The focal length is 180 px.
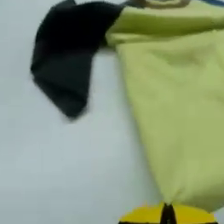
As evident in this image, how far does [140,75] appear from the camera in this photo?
19.7 centimetres

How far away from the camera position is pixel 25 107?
0.643 feet

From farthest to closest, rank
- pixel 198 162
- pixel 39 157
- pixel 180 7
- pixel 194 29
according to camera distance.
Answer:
pixel 180 7 → pixel 194 29 → pixel 39 157 → pixel 198 162

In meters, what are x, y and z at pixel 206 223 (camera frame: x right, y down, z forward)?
(0.044, 0.056, 0.068)

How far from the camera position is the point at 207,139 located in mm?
150

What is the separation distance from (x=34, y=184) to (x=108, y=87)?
127 mm

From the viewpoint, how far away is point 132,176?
0.490 feet

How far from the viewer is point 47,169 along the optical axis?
0.158 metres

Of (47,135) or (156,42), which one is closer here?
(47,135)

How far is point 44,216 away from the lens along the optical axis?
135 millimetres

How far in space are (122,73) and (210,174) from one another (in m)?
0.144

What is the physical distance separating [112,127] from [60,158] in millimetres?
59

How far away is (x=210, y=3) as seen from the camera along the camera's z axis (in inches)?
12.64

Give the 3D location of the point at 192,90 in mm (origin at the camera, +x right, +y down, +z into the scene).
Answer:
(88, -25, 187)

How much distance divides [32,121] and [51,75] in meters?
0.061

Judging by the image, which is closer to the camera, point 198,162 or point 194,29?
point 198,162

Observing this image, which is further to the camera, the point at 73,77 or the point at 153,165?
the point at 73,77

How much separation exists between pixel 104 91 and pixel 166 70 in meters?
0.077

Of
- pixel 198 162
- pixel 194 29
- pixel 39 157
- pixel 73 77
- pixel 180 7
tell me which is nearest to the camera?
pixel 198 162

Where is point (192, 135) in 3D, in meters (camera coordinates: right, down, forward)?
(0.073, 0.021, 0.154)

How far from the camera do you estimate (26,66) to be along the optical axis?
231 millimetres

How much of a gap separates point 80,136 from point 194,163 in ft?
0.353

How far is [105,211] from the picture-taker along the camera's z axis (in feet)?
0.444
